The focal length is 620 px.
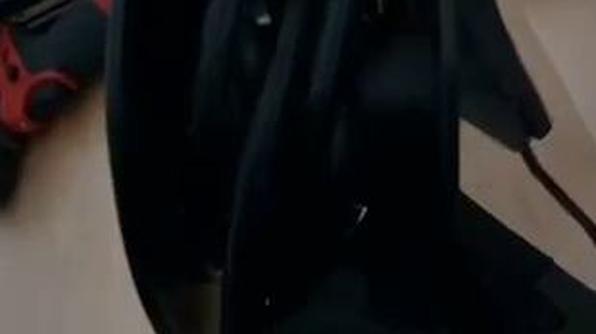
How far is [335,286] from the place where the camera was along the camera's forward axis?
7.0cm

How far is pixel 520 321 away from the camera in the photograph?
0.202ft

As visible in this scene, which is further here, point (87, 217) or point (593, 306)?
point (87, 217)

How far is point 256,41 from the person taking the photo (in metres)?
0.10

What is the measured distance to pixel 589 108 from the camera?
0.33 metres

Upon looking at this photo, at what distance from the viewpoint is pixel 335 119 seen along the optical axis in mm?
97

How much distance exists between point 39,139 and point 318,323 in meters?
0.49

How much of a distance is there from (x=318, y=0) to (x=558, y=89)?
0.28 m

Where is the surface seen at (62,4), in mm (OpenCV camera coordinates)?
(-199, -139, 544)

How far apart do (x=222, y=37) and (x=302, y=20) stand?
1.4 centimetres

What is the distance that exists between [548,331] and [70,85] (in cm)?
47.7

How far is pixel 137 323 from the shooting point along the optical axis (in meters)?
0.40

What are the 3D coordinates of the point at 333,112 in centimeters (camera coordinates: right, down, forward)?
(0.6, -0.9, 9.7)

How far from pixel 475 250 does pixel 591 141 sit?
27.7cm

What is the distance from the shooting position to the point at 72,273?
441 mm

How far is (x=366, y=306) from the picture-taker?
65 mm

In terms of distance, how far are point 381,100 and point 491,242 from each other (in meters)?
0.03

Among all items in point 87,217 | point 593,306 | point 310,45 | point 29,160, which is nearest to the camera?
point 593,306

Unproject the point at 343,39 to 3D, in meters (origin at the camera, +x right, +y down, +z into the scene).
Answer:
(0.007, -0.020, 0.098)

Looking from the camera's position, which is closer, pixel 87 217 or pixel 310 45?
pixel 310 45

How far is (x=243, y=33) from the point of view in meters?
0.10

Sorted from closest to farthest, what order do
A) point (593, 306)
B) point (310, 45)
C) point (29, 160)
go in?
1. point (593, 306)
2. point (310, 45)
3. point (29, 160)
